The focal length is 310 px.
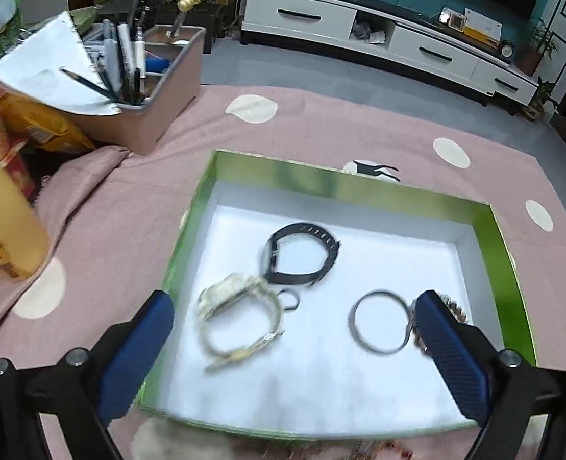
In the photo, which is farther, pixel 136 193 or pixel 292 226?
pixel 136 193

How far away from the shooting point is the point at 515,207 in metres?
0.40

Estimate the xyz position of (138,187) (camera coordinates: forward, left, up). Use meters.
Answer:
(0.303, 0.152, 0.042)

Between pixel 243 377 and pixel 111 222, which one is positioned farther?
pixel 111 222

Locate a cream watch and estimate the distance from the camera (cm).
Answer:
[242, 315], 24.5 cm

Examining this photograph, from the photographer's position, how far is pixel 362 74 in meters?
1.55

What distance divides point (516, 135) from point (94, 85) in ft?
7.32

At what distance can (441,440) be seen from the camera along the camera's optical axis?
196 millimetres

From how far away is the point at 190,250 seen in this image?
0.22 metres

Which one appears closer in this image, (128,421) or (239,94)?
(128,421)

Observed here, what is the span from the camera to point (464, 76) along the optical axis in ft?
5.09

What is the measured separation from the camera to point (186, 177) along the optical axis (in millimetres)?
322

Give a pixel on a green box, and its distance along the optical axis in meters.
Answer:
(504, 279), 0.231 meters

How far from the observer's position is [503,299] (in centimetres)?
22.7

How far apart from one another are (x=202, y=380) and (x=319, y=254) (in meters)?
0.15

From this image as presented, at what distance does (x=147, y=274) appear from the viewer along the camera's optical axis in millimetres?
251

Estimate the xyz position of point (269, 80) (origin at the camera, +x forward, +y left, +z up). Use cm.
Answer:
(134.5, 6.6, 69.4)

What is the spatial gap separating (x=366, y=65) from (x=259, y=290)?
1.80 meters

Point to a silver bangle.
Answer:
[380, 328]

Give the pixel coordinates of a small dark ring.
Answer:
[291, 300]

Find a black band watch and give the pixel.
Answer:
(301,254)

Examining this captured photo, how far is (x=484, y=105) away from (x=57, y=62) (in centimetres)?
228.5
